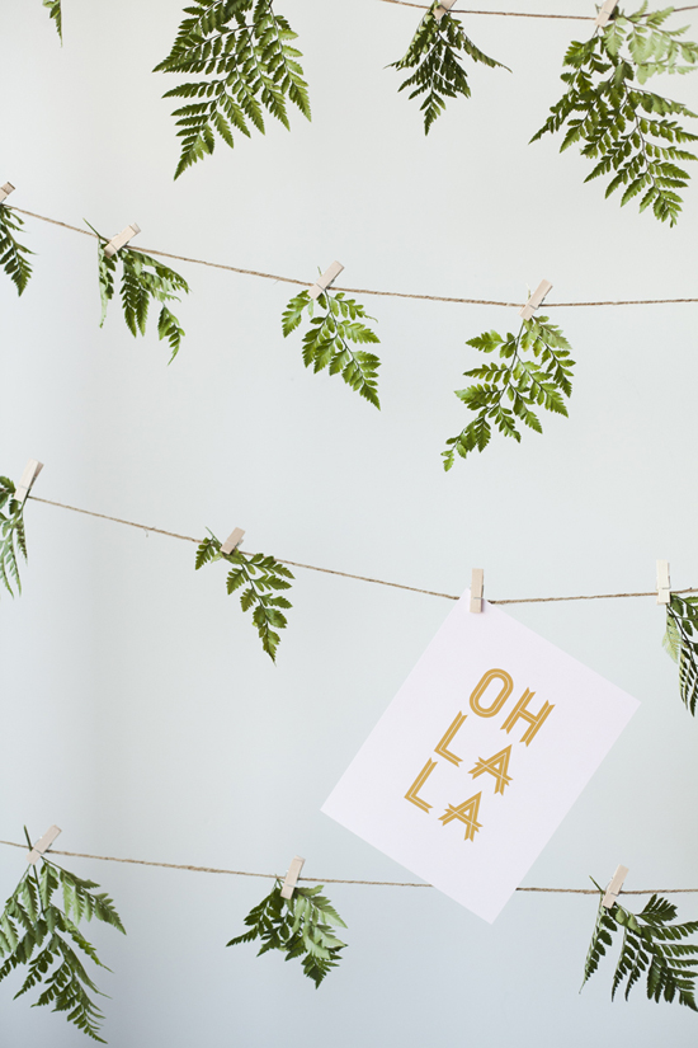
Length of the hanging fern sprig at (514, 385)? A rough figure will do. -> 17cm
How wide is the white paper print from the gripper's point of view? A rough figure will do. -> 20cm
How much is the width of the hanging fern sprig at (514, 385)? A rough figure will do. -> 12cm
